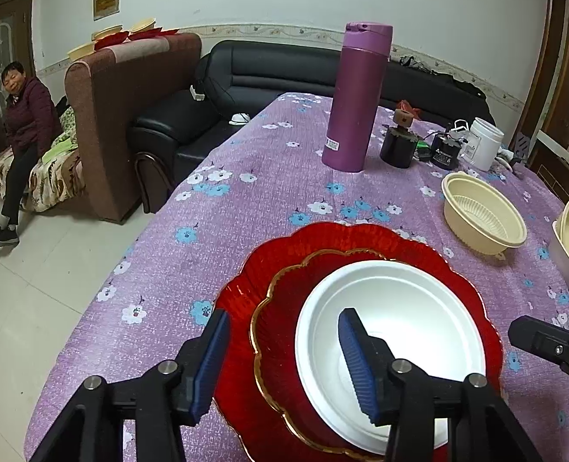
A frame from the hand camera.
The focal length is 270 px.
Query: Distance of the tall purple flask located at [355, 96] from the lens? I need it in mm. A rough figure will do. Number only.
Result: 310
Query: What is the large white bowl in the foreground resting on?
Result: red scalloped dishes
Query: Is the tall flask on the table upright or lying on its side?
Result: upright
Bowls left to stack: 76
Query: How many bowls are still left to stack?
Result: There are 76 bowls left to stack.
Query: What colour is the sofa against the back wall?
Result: The sofa against the back wall is black.
Query: Of pixel [225, 458] and the cream bowl located at [484, 213], which one is farther from the camera?
Result: cream bowl located at [484, 213]
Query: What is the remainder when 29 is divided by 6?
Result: The remainder is 5.
